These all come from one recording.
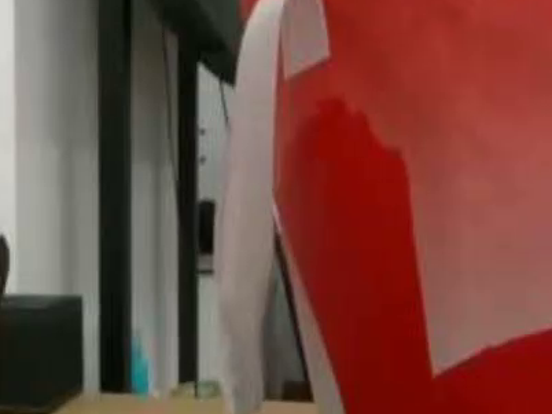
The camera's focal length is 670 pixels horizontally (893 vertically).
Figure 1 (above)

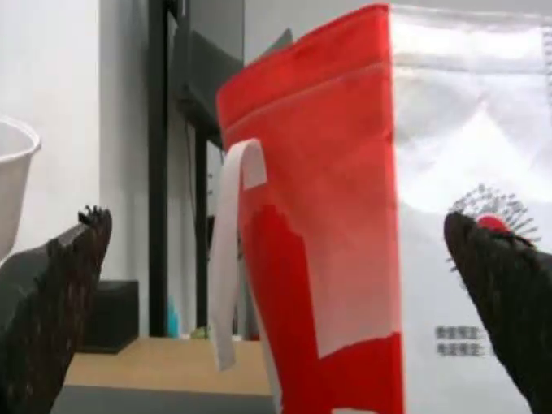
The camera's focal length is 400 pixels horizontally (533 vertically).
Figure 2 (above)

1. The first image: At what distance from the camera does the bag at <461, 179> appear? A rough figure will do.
0.20 m
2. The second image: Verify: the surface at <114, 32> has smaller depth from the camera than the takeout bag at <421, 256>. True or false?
false
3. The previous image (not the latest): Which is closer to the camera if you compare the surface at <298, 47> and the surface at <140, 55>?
the surface at <298, 47>
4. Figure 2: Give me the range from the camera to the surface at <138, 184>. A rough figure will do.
1.07 m
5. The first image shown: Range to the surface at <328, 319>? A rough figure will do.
0.24 m
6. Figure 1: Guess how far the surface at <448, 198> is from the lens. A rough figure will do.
0.20 m
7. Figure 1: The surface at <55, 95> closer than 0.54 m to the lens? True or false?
false
